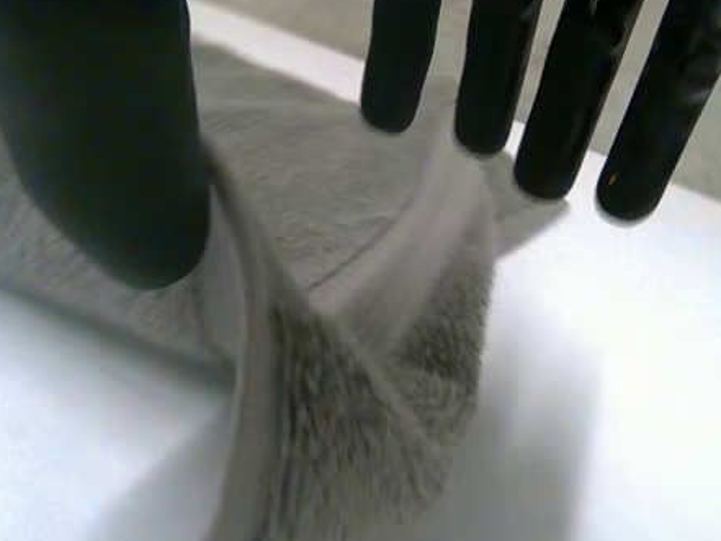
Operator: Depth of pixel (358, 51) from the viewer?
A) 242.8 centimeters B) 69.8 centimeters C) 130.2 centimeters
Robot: B) 69.8 centimeters
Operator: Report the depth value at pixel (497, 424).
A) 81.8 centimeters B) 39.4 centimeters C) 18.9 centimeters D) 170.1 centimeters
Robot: B) 39.4 centimeters
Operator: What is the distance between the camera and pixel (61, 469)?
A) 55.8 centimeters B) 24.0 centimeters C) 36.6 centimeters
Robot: C) 36.6 centimeters
